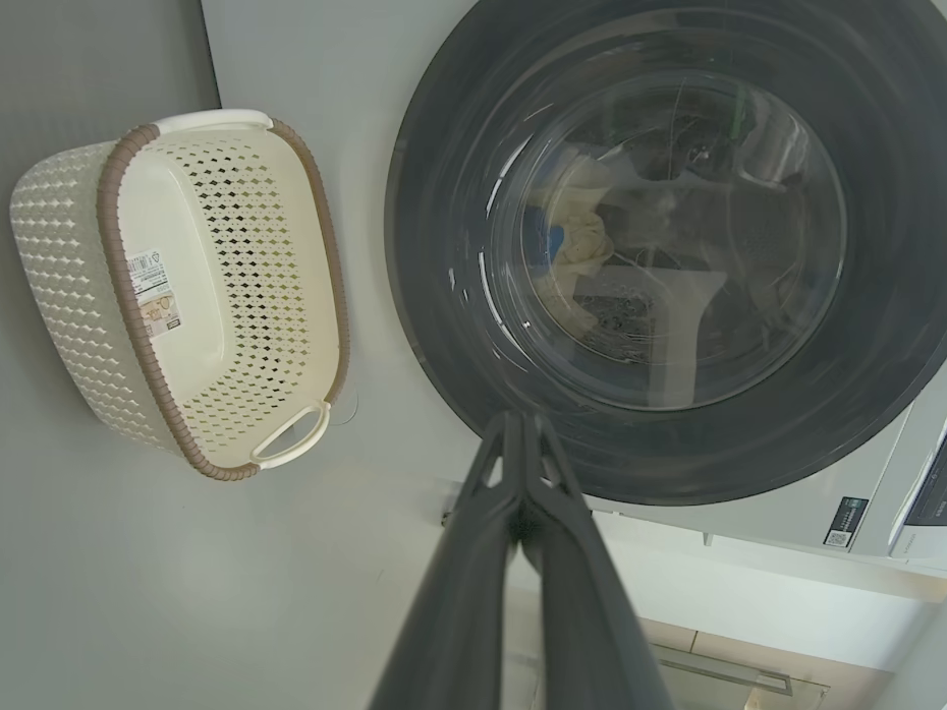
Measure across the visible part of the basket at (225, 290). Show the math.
Real size ≈ 24.6 cm
Edges: (56, 347), (336, 254)
Apparent size = √((336 − 56)² + (347 − 254)²) = 295 px
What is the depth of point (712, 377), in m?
0.475
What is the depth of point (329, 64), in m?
0.444
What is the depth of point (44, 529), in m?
0.423
